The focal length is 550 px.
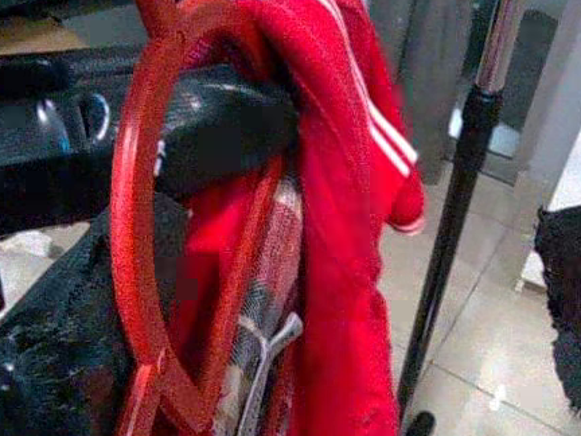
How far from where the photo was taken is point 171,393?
0.260 feet

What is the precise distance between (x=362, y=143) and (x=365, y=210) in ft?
0.061

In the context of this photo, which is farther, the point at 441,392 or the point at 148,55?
the point at 441,392

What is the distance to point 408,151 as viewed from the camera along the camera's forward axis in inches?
7.68

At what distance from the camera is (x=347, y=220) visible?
145mm

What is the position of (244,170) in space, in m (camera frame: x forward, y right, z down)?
(0.131, -0.011, -0.012)

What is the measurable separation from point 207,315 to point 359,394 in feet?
0.225

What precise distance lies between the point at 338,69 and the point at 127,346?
0.096 metres

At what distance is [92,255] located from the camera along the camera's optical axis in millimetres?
76

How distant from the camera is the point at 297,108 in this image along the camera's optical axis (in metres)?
0.137

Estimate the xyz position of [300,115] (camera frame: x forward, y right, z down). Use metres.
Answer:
(0.137, 0.003, -0.027)

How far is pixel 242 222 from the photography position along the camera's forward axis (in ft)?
0.432

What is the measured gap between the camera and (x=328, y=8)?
157 millimetres

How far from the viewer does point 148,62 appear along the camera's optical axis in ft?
0.253

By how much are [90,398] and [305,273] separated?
0.305ft

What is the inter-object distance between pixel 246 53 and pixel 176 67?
0.133 feet

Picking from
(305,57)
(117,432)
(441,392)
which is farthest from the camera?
(441,392)

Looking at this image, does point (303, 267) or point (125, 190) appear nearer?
point (125, 190)

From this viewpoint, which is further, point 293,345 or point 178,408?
point 293,345

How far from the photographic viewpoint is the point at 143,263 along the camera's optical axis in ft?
0.243

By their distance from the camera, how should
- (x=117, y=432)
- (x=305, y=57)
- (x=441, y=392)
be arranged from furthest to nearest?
(x=441, y=392) → (x=305, y=57) → (x=117, y=432)

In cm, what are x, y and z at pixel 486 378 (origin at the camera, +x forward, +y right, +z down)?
(102.9, 37.9, 31.1)

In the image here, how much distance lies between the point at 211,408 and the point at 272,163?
0.064 metres
